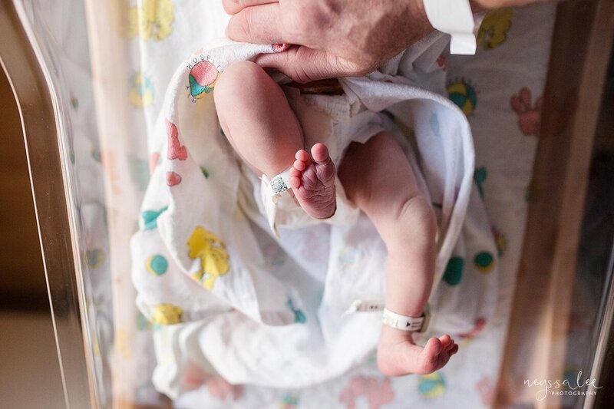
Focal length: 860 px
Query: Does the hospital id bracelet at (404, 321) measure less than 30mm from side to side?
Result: yes
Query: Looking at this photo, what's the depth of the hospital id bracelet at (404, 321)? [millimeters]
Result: About 768mm.
